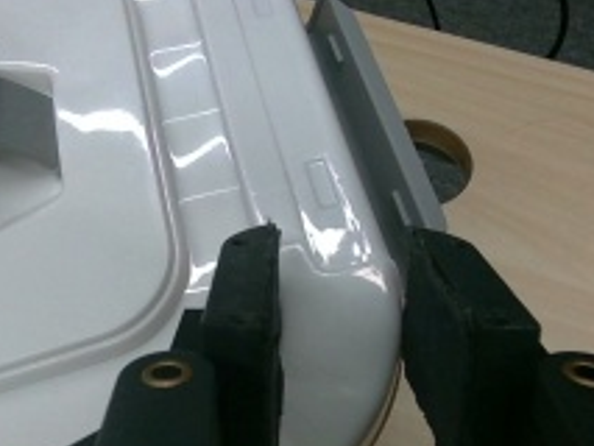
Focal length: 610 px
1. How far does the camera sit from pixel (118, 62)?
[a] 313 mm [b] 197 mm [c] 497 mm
b
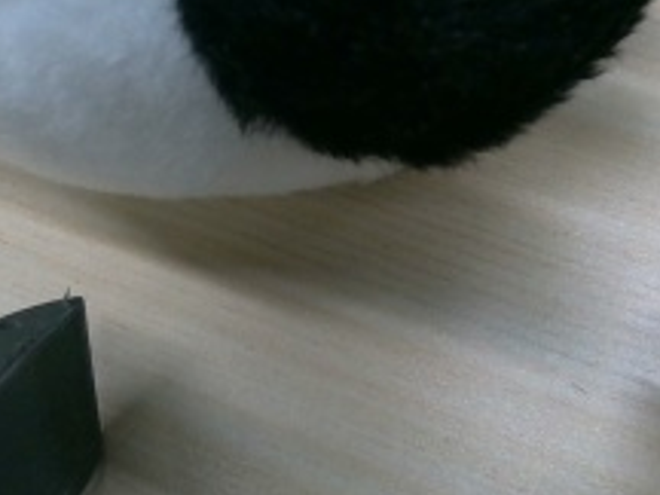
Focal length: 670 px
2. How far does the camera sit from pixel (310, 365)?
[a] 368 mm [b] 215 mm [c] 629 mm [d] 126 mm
d
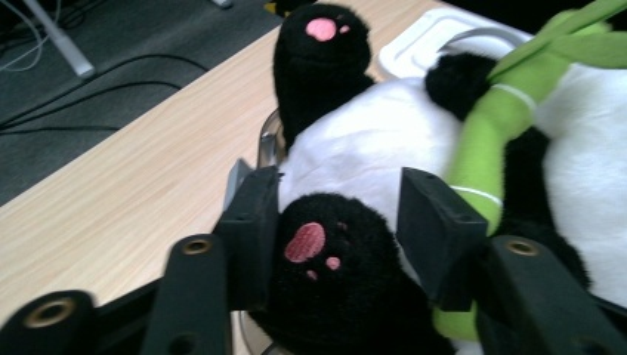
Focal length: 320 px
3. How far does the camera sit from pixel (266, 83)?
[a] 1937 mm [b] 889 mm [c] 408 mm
c
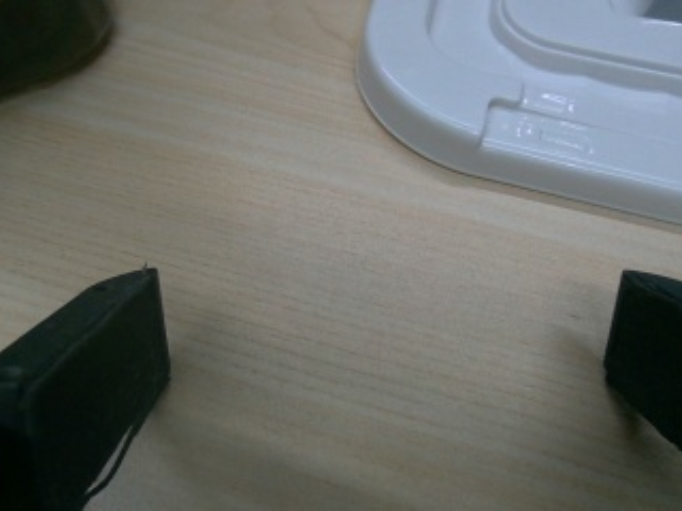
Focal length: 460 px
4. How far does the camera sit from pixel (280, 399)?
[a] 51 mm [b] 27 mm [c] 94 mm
c
